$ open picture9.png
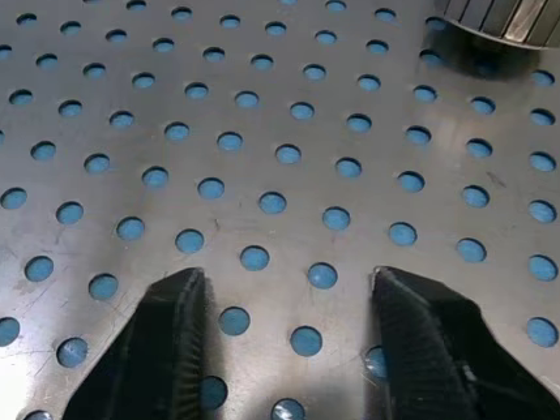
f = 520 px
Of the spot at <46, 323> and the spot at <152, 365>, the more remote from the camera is the spot at <46, 323>.
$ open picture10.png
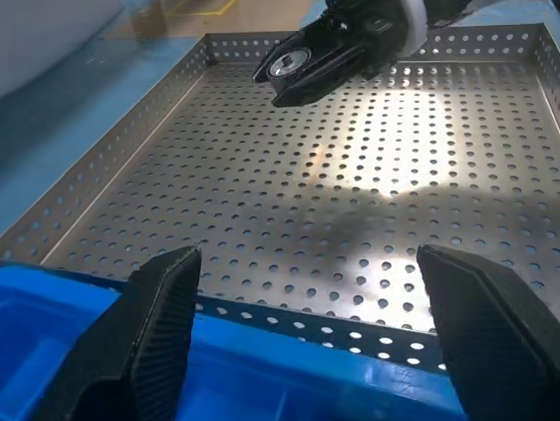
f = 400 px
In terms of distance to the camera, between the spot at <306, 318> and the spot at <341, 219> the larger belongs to the spot at <341, 219>.
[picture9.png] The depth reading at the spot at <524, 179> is 12.9 cm.
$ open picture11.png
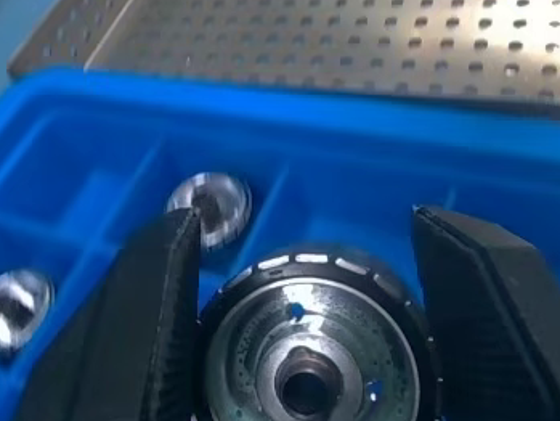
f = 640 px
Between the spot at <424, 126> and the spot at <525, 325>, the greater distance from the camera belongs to the spot at <424, 126>.
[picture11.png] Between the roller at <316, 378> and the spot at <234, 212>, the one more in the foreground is the roller at <316, 378>.
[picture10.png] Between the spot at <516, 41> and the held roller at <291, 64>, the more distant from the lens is the spot at <516, 41>.
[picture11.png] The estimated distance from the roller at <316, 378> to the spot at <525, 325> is 2.9 cm.
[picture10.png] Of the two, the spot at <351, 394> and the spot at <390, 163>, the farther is the spot at <390, 163>.
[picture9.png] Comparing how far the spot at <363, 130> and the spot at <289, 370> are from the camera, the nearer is the spot at <289, 370>.
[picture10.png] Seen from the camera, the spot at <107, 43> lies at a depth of 65.0 cm.
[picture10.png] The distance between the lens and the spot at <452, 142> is 35.1 cm.
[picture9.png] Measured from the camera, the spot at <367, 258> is 11.3 cm away.
